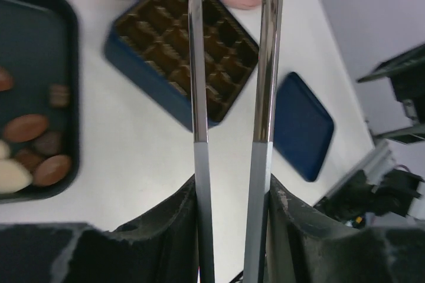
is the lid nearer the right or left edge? right
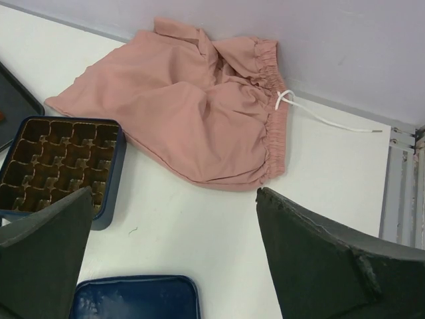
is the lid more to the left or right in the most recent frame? left
